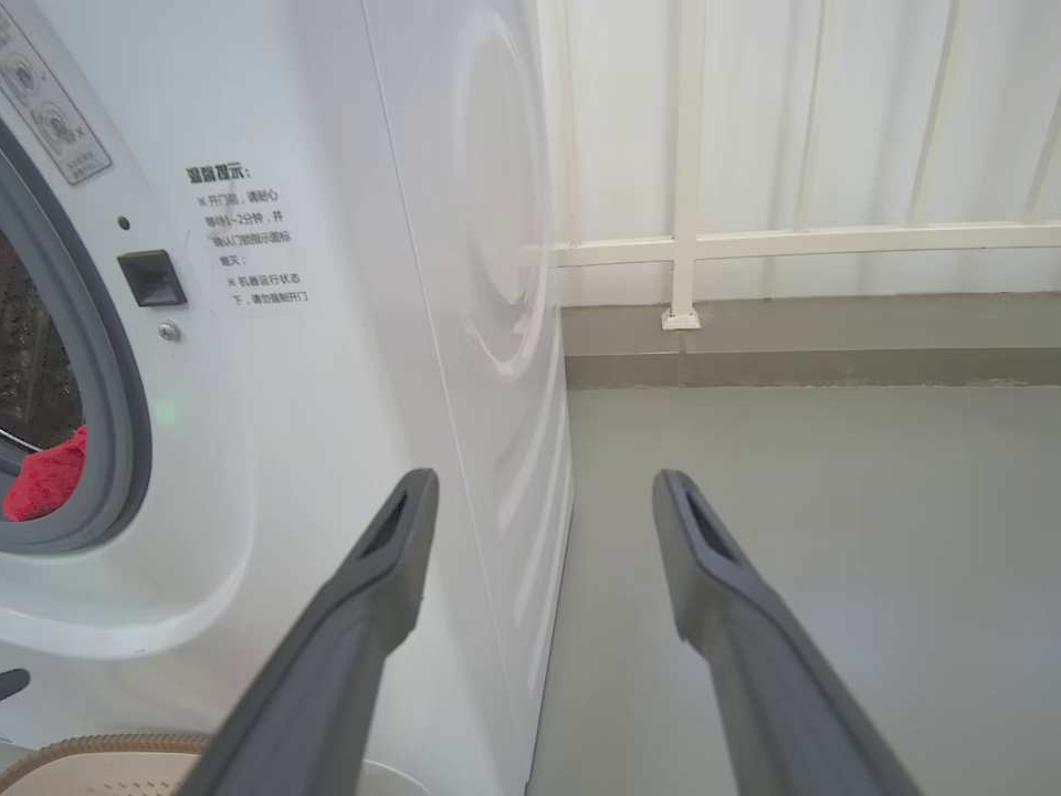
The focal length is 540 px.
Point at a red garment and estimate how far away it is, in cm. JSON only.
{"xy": [49, 477], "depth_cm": 32.4}
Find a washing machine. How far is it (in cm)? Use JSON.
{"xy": [187, 202], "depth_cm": 17.8}
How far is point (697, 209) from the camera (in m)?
1.02
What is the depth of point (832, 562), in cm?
66.9
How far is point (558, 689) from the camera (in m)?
0.56
